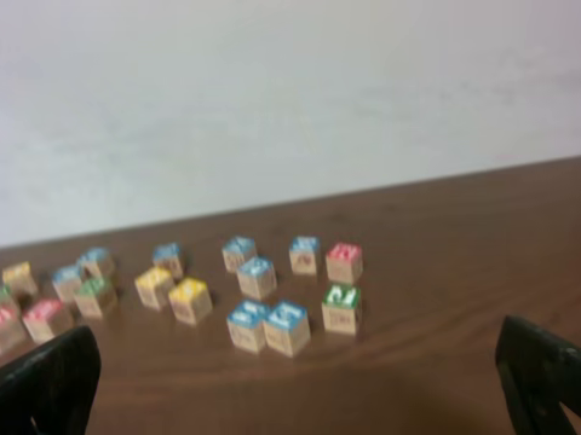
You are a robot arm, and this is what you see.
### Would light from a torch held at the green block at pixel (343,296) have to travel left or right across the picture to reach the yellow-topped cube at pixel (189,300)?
left

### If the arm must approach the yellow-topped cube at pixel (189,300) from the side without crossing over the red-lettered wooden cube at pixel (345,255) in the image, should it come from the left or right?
left

